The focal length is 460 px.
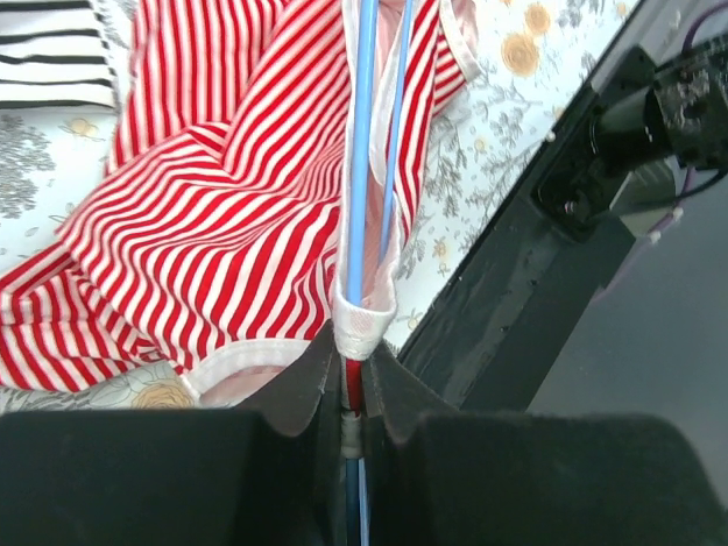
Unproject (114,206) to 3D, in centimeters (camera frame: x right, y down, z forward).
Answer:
(-13.3, -3.5, 23.9)

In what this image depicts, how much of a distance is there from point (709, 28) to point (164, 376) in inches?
24.52

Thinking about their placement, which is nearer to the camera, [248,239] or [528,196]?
[248,239]

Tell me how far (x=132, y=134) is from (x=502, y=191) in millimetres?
285

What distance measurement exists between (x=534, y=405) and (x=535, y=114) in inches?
10.04

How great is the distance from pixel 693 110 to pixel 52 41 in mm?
423

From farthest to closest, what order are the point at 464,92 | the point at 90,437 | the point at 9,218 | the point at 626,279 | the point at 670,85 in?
1. the point at 626,279
2. the point at 464,92
3. the point at 670,85
4. the point at 9,218
5. the point at 90,437

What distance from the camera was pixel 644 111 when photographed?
36.2 cm

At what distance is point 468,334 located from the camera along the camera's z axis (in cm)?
37.4

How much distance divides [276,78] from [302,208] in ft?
0.31

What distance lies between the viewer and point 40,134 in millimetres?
281

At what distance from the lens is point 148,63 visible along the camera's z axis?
25.5 cm

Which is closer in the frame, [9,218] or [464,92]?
[9,218]

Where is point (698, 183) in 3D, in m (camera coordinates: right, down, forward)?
(0.340, -0.091, 0.467)

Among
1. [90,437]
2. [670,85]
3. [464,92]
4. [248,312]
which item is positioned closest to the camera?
[90,437]

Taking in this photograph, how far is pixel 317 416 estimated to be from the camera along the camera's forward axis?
7.8 centimetres

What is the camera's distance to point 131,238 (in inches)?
9.20

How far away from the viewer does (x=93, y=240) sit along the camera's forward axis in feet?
0.76

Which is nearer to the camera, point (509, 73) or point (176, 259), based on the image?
point (176, 259)

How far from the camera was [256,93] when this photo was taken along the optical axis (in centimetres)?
27.9

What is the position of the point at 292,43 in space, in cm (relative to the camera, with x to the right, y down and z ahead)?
(-4.5, -14.7, 29.1)

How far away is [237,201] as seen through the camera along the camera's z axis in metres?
0.26

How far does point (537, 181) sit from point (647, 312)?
17.3cm
